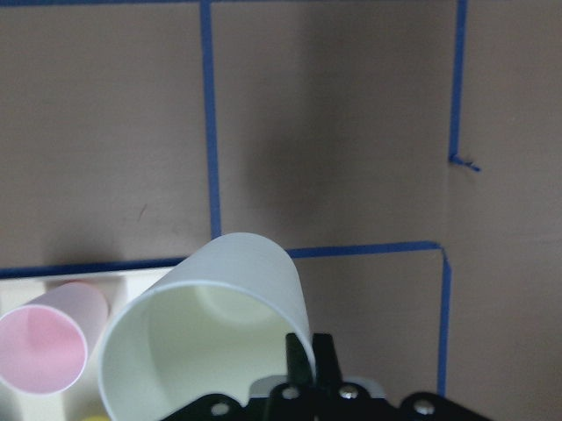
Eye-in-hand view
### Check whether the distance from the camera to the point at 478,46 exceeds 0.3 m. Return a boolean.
True

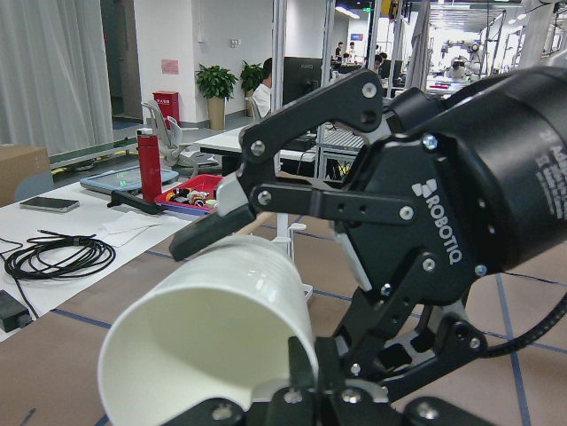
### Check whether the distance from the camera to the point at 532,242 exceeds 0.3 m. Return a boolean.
False

